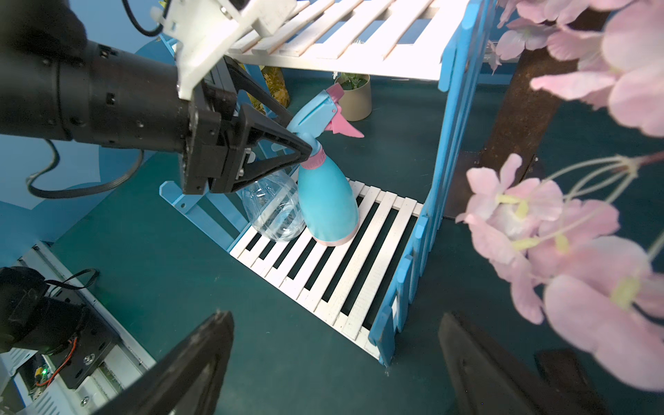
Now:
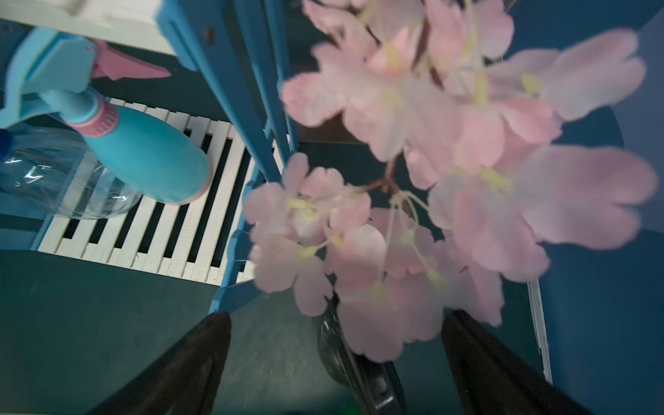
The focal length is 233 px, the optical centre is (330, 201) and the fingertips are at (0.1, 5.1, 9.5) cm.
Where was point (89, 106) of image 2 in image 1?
[316, 147]
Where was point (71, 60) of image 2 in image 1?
[322, 116]
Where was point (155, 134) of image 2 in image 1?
[338, 179]
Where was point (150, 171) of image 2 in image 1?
[323, 207]
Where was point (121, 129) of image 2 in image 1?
[322, 168]
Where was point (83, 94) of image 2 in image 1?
[315, 139]
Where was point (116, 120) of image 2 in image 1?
[321, 162]
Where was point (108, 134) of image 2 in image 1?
[315, 169]
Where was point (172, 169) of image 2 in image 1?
[336, 210]
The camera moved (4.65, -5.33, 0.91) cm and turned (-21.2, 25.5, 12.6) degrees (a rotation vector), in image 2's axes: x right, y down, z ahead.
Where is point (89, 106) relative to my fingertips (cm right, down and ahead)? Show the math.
In image 1: (316, 147)
Lens distortion: small
With the camera's turn undone = (316, 147) rotated by (21.2, -25.5, -12.6) degrees = (157, 42)
Parallax in x = 157 - 89 = 68 px
Pixels from centre = 157 - 330 = -173 px
Depth = (focal length · move right - pixels from centre · move ahead) / parallax = (233 · 4.65 - (-173) · 0.91) / 68 = (1083.45 - (-157.43)) / 68 = 1240.88 / 68 = 18.2 cm
Right of the camera ≈ -18.9 cm
Down from the camera ≈ -7.0 cm
From the fingertips = (right, down, depth) - fingertips = (-18.9, -7.0, 18.2) - (0.1, 5.1, 9.5) = (-19.0, -12.1, 8.7) cm
Between the fingers? no
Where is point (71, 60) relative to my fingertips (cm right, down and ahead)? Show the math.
In image 1: (322, 116)
Lens distortion: small
With the camera's turn undone = (322, 116) rotated by (21.2, -25.5, -12.6) degrees = (148, -12)
Parallax in x = 148 - 71 = 77 px
Pixels from centre = 148 - 330 = -182 px
Depth = (focal length · move right - pixels from centre · move ahead) / parallax = (233 · 4.65 - (-182) · 0.91) / 77 = (1083.45 - (-165.62)) / 77 = 1249.07 / 77 = 16.2 cm
Right of the camera ≈ -18.1 cm
Down from the camera ≈ -9.2 cm
From the fingertips = (right, down, depth) - fingertips = (-18.1, -9.2, 16.2) - (0.1, 5.1, 9.5) = (-18.2, -14.3, 6.7) cm
Between the fingers? no
